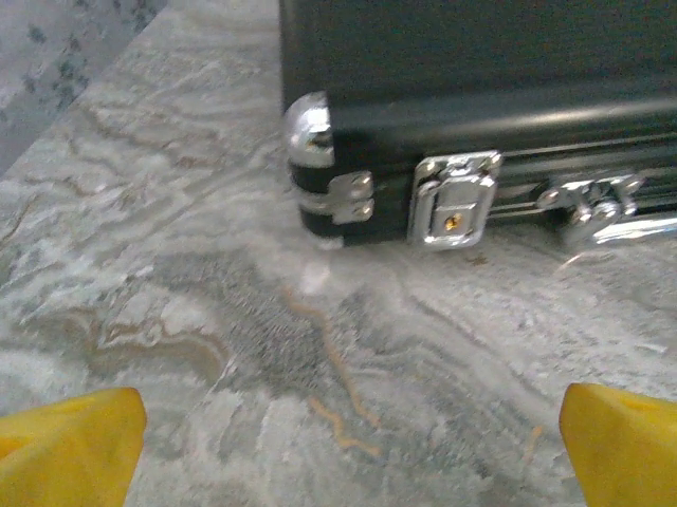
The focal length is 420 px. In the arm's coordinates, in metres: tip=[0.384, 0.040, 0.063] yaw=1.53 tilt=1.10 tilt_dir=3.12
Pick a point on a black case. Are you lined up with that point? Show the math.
Black case: pixel (442, 118)
Spot straight below the gripper: (355, 456)
Error right in the picture ≈ 0.029 m
Error up in the picture ≈ 0.077 m
Picture right, in the arm's axes = (cos(yaw), sin(yaw)) = (cos(1.53), sin(1.53)) = (0.041, 0.999)
Picture up, in the arm's axes = (-sin(yaw), cos(yaw)) = (-0.999, 0.041)
Move = error right · picture right + error up · picture up = 0.029 · (0.041, 0.999) + 0.077 · (-0.999, 0.041) = (-0.076, 0.032) m
New position = tip + move = (0.384, 0.040) + (-0.076, 0.032) = (0.308, 0.072) m
Distance to move = √((-0.076)² + 0.032²) = 0.082 m
Lined up (within 0.02 m)? 0.082 ≥ 0.02, so no
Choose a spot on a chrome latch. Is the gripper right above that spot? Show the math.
Chrome latch: pixel (455, 185)
Spot straight below the gripper: (355, 456)
Error right in the picture ≈ 0.033 m
Error up in the picture ≈ 0.067 m
Picture right, in the arm's axes = (cos(yaw), sin(yaw)) = (cos(1.53), sin(1.53)) = (0.041, 0.999)
Picture up, in the arm's axes = (-sin(yaw), cos(yaw)) = (-0.999, 0.041)
Move = error right · picture right + error up · picture up = 0.033 · (0.041, 0.999) + 0.067 · (-0.999, 0.041) = (-0.066, 0.036) m
New position = tip + move = (0.384, 0.040) + (-0.066, 0.036) = (0.318, 0.076) m
Distance to move = √((-0.066)² + 0.036²) = 0.075 m
Lined up (within 0.02 m)? 0.075 ≥ 0.02, so no
